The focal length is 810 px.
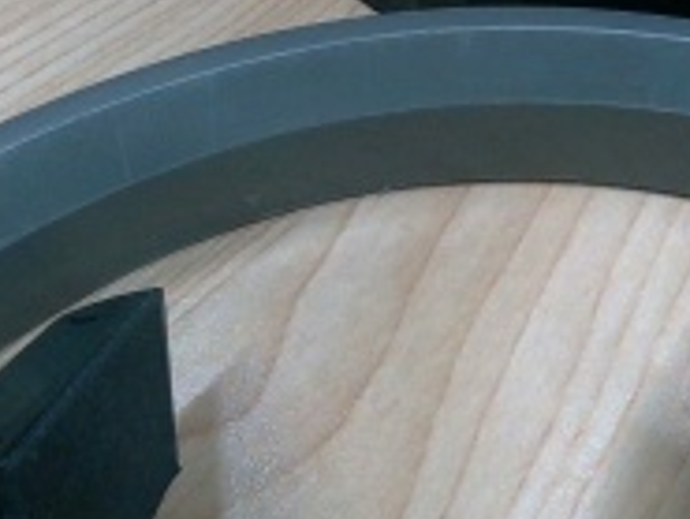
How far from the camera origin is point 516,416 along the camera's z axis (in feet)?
0.345

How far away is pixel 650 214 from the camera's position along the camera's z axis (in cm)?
12.3

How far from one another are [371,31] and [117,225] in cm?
4.1

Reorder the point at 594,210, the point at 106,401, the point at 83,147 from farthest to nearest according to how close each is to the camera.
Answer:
1. the point at 594,210
2. the point at 83,147
3. the point at 106,401

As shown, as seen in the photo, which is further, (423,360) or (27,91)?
(27,91)

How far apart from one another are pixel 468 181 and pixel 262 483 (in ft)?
0.181

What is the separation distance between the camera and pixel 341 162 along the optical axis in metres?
0.115

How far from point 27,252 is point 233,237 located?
0.030 metres

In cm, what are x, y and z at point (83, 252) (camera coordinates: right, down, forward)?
(-3.3, -0.1, 10.7)

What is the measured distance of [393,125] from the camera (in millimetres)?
111

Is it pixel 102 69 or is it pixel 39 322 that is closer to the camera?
pixel 39 322

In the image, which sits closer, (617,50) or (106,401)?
(106,401)

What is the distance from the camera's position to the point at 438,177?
0.404ft

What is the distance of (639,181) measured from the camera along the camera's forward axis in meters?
0.123

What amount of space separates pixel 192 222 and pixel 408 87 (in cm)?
3.5

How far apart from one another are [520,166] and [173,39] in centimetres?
6.3

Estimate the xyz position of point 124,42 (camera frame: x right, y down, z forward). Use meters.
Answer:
(-0.037, -0.036, 0.142)

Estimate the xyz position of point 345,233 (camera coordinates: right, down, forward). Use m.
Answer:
(0.000, -0.004, 0.121)

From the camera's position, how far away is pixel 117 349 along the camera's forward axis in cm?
7.7

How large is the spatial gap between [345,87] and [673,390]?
0.197ft

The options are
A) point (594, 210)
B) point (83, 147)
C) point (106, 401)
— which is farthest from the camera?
point (594, 210)

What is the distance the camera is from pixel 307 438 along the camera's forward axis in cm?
10.4

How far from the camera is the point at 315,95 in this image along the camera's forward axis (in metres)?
0.107
